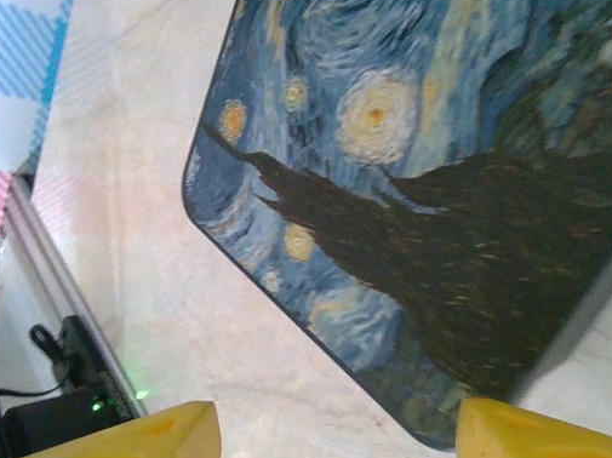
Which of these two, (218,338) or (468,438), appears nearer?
(468,438)

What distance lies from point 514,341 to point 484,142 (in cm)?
4.1

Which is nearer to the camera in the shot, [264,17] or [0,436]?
[264,17]

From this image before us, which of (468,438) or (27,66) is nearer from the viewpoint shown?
(468,438)

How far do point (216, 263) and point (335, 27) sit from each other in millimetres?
187

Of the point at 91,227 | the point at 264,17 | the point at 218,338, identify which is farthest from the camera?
the point at 91,227

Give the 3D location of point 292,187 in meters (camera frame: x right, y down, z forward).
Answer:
(-0.004, -0.012, 0.134)

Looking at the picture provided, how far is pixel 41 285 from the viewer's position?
485mm

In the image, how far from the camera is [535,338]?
0.089 meters

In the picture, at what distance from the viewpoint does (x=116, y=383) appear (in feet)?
1.218

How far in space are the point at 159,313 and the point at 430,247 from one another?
26.4 centimetres

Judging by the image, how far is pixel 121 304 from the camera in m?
0.367

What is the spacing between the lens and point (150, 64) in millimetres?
335

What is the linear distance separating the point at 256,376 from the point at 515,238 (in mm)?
198

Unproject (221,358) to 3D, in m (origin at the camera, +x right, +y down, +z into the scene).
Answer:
(-0.050, 0.077, 0.282)

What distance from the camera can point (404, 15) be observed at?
0.109 metres

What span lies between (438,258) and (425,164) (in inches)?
0.83

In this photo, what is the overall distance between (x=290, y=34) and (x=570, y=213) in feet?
0.290

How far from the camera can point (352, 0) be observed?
0.390 feet

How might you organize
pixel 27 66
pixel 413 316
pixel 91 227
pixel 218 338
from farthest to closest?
pixel 27 66, pixel 91 227, pixel 218 338, pixel 413 316

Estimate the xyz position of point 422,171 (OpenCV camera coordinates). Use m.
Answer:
(0.026, -0.013, 0.106)

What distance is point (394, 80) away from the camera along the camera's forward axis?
0.363ft

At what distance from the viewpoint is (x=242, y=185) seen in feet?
0.487
